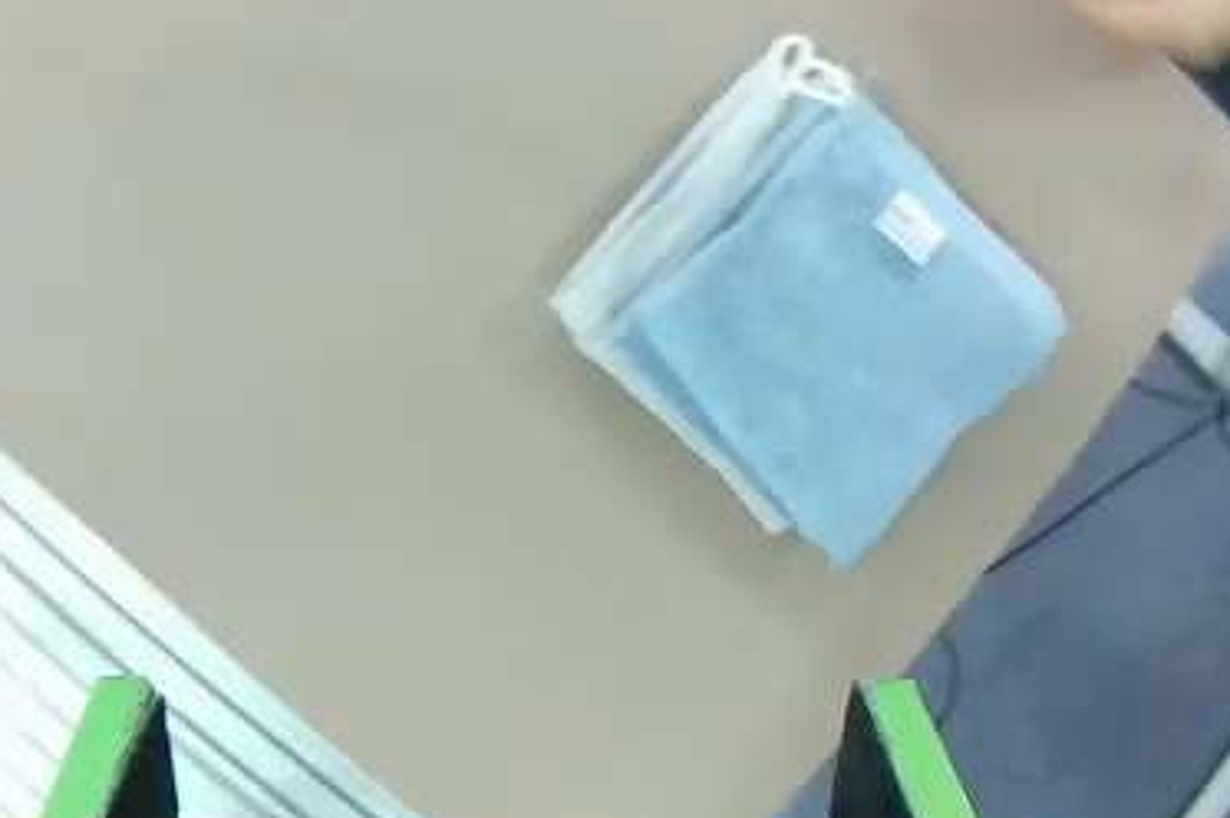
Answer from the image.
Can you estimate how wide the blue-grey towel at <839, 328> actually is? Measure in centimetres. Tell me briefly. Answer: The breadth of the blue-grey towel at <839, 328> is about 20.4 cm.
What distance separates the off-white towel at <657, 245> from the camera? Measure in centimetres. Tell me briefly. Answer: The camera sees the off-white towel at <657, 245> at a depth of 58.8 cm.
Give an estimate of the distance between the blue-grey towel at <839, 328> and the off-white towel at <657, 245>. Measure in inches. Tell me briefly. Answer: The blue-grey towel at <839, 328> and the off-white towel at <657, 245> are 3.9 in apart.
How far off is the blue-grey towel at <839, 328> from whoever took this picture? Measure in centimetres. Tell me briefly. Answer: Seen from the camera, the blue-grey towel at <839, 328> lies at a depth of 57.7 cm.
